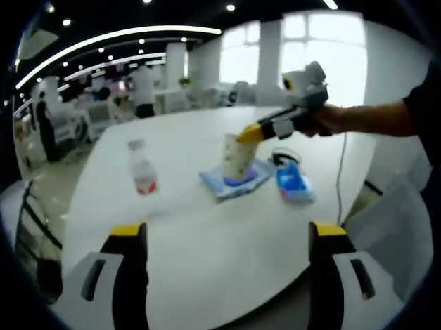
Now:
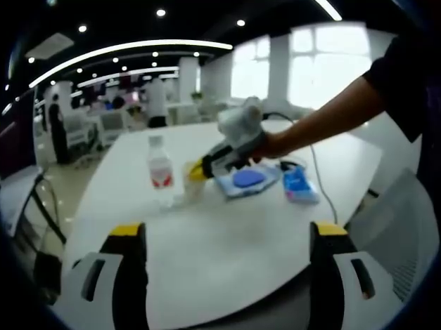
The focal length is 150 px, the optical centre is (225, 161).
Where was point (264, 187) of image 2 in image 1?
[256, 185]
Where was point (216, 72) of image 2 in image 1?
[204, 57]
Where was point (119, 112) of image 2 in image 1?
[105, 103]
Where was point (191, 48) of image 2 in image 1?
[179, 33]
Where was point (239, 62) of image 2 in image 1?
[228, 47]
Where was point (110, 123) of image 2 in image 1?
[97, 116]
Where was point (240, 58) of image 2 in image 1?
[229, 43]
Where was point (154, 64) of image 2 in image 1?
[140, 51]
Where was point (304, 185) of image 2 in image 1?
[299, 181]
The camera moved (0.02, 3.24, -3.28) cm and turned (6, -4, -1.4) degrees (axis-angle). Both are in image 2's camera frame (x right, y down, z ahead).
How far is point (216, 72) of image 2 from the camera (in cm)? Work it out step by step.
Same point in image 1: (204, 57)
Lens distortion: too large to triangulate
Depth by eye: about 527.2 cm
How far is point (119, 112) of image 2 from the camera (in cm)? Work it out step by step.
Same point in image 1: (105, 103)
Lens distortion: too large to triangulate
Depth by eye: about 166.4 cm
